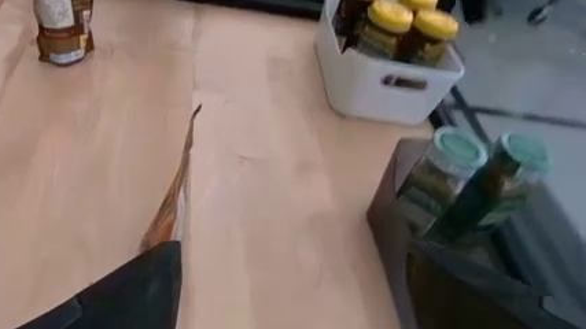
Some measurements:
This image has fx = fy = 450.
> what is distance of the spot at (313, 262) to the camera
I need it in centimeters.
38.1 centimetres
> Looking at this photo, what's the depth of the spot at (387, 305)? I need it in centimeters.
37.3 centimetres
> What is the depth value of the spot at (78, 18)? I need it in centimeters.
44.9 centimetres
